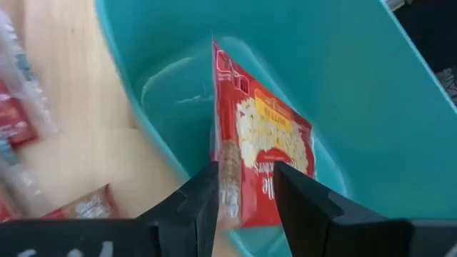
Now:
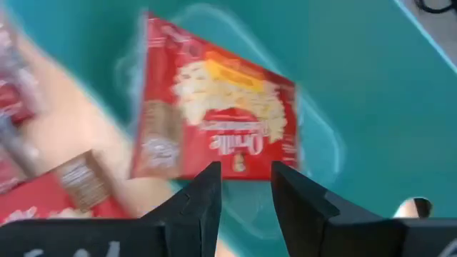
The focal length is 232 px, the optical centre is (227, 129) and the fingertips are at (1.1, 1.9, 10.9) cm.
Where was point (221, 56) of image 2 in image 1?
[263, 94]
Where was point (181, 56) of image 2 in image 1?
[237, 91]
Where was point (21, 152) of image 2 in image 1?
[18, 184]
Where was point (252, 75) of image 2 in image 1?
[284, 114]
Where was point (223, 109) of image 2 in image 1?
[267, 150]
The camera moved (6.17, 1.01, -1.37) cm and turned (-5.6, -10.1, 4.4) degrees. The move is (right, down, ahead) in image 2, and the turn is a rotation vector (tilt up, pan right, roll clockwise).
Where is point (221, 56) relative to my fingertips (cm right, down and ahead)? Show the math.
Match in image 1: (263, 94)
Lens distortion: small
Without the rotation = (263, 94) rotated by (5.6, 10.1, -4.4) degrees = (304, 64)
Parallax in x = 304 - 221 = 83 px
Pixels from centre = 304 - 227 = 77 px
Depth = (focal length * move right - pixels from centre * move ahead) / parallax = (232 * 6.17 - 77 * (-1.37)) / 83 = (1431.44 - (-105.49)) / 83 = 1536.93 / 83 = 18.5 cm
Right of the camera = (x - centre x) * depth / focal length = (221 - 227) * 18.5 / 232 = -0.5 cm
Down from the camera = (y - centre y) * depth / focal length = (56 - 129) * 18.5 / 232 = -5.8 cm
From the fingertips = (right, down, depth) - fingertips = (-0.5, -5.8, 18.5) - (1.1, 1.9, 10.9) = (-1.6, -7.7, 7.6) cm
Between the fingers? no
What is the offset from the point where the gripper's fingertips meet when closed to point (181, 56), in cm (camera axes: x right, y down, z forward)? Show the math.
Match in image 1: (237, 91)
Lens distortion: small
Without the rotation = (237, 91) rotated by (5.6, 10.1, -4.4) degrees = (275, 64)
Parallax in x = 275 - 181 = 94 px
Pixels from centre = 275 - 227 = 48 px
Depth = (focal length * move right - pixels from centre * move ahead) / parallax = (232 * 6.17 - 48 * (-1.37)) / 94 = (1431.44 - (-65.76)) / 94 = 1497.2 / 94 = 15.9 cm
Right of the camera = (x - centre x) * depth / focal length = (181 - 227) * 15.9 / 232 = -3.2 cm
Down from the camera = (y - centre y) * depth / focal length = (56 - 129) * 15.9 / 232 = -5.0 cm
From the fingertips = (right, down, depth) - fingertips = (-3.2, -5.0, 15.9) - (1.1, 1.9, 10.9) = (-4.3, -6.9, 5.0) cm
Between the fingers? no
